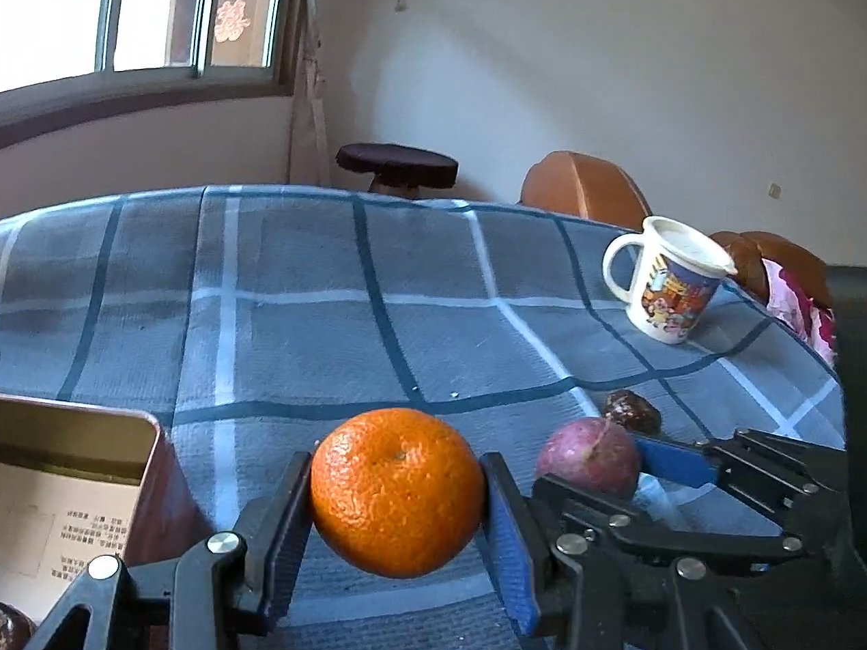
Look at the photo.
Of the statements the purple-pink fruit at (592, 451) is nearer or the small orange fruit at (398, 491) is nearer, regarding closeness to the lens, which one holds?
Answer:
the small orange fruit is nearer
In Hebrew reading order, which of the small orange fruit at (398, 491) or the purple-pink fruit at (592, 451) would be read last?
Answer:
the small orange fruit
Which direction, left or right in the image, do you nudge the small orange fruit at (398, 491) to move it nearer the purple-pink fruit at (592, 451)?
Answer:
right
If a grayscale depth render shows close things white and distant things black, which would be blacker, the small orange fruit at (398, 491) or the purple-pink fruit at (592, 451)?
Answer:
the purple-pink fruit
